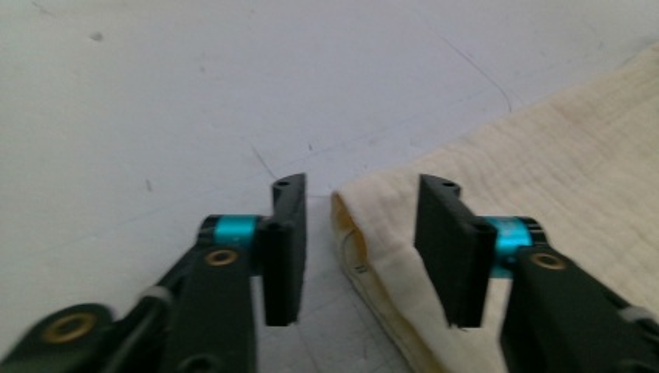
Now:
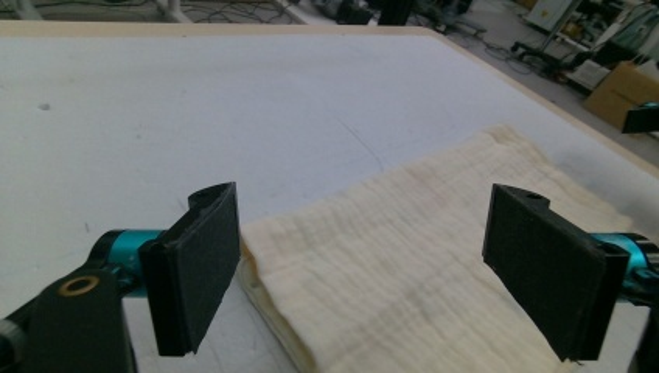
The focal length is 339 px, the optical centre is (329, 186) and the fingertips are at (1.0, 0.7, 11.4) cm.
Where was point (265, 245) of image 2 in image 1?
[374, 215]
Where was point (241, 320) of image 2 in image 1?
[345, 317]
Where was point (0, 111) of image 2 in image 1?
[52, 43]
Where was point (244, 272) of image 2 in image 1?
[347, 251]
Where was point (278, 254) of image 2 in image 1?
[391, 227]
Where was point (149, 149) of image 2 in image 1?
[216, 86]
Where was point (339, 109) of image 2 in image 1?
[448, 29]
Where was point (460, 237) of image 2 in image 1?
[641, 202]
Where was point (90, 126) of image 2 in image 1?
[147, 58]
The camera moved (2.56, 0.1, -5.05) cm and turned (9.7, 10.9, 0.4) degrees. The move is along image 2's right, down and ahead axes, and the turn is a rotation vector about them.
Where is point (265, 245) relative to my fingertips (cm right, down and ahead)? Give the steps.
Match in image 1: (374, 215)
Lens distortion: small
With the camera's turn undone = (374, 215) rotated by (-9.7, -10.9, -0.4) degrees = (310, 274)
Disparity in x = 310 − 265 = 45 px
Pixels from centre = 310 − 329 = -19 px
Depth = (focal length × move right − pixels from centre × move ahead) / disparity = (339 × 2.56 − (-19) × (-5.05)) / 45 = (867.84 − 95.95) / 45 = 771.89 / 45 = 17.2 cm
Right of the camera = (x − centre x) × depth / focal length = (265 − 329) × 17.2 / 339 = -3.2 cm
Down from the camera = (y − centre y) × depth / focal length = (245 − 186) × 17.2 / 339 = 3.0 cm
From the fingertips = (right, down, depth) − fingertips = (-3.2, 3.0, 17.2) − (1.0, 0.7, 11.4) = (-4.2, 2.3, 5.8) cm
Between the fingers? no
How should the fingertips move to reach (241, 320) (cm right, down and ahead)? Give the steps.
Match in image 1: (345, 317)
Lens distortion: small
With the camera's turn undone = (345, 317) rotated by (-9.7, -10.9, -0.4) degrees = (280, 390)
Disparity in y = 390 − 320 = 70 px
Pixels from centre = 390 − 186 = 204 px
Depth = (focal length × move down − pixels from centre × move ahead) / disparity = (339 × 0.1 − 204 × (-5.05)) / 70 = (33.9 − (-1030.2)) / 70 = 1064.1 / 70 = 15.2 cm
Right of the camera = (x − centre x) × depth / focal length = (241 − 329) × 15.2 / 339 = -3.9 cm
Down from the camera = (y − centre y) × depth / focal length = (320 − 186) × 15.2 / 339 = 6.0 cm
From the fingertips = (right, down, depth) − fingertips = (-3.9, 6.0, 15.2) − (1.0, 0.7, 11.4) = (-4.9, 5.3, 3.8) cm
Between the fingers? no
